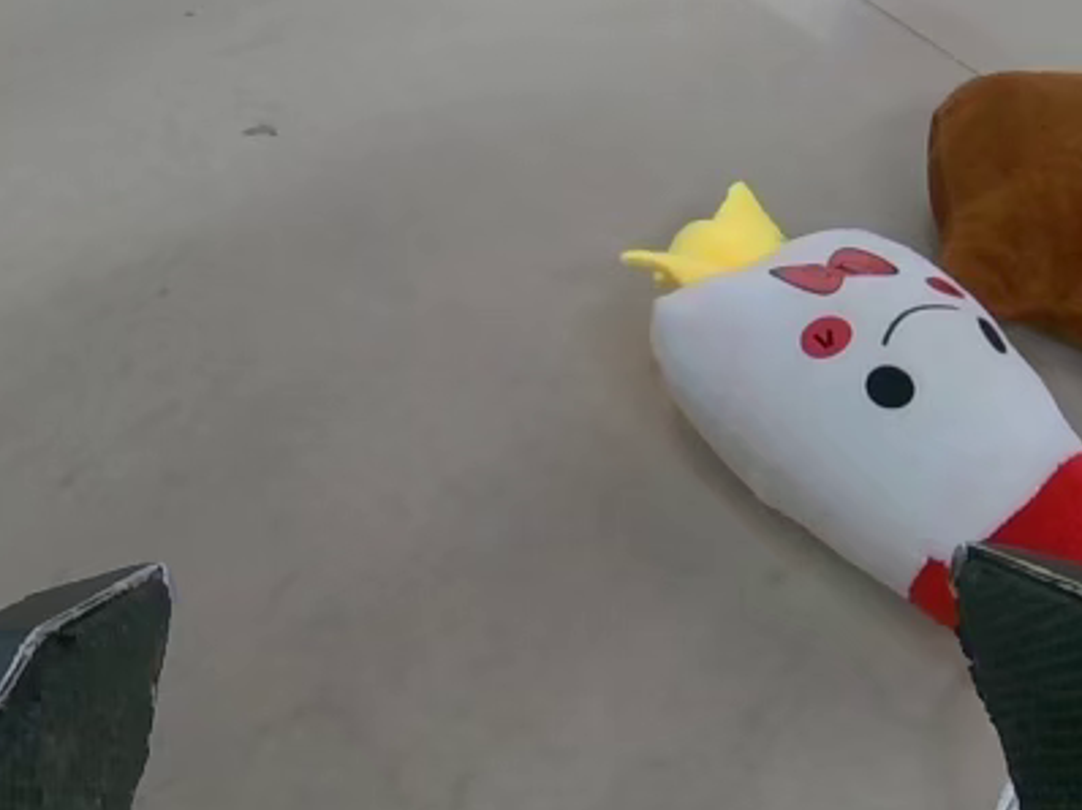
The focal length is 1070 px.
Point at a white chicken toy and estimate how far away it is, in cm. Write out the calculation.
Position in the image: (835, 365)
Edges: (776, 508), (989, 313)
Apparent span = √((989 - 776)² + (508 - 313)²) = 289 px
True span ≈ 5.6 cm
Depth = focal length × true span / apparent span = 1070 × 5.6 / 289 = 20.7 cm
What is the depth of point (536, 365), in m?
0.242
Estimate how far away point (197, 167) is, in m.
0.264
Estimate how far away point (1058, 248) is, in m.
0.244
